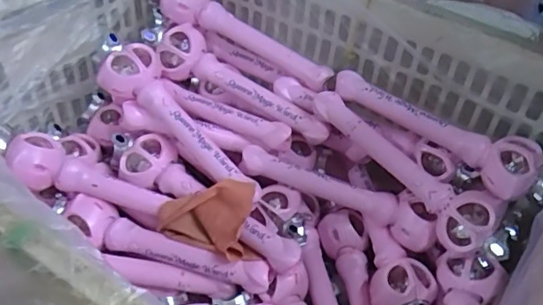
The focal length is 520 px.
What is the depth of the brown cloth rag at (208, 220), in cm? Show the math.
Opposite edges: (157, 214), (250, 214)
Actual size ≈ 14.0 cm
Size in pixels = 250 - 157 = 93 px
Depth = focal length × actual size / size in pixels = 520 × 14.0 / 93 = 78.3 cm
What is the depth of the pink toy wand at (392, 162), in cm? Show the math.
Opposite edges: (328, 91), (477, 248)
Actual size ≈ 34.1 cm
Size in pixels = √((477 - 328)² + (248 - 91)²) = 216 px
Depth = focal length × actual size / size in pixels = 520 × 34.1 / 216 = 82.1 cm
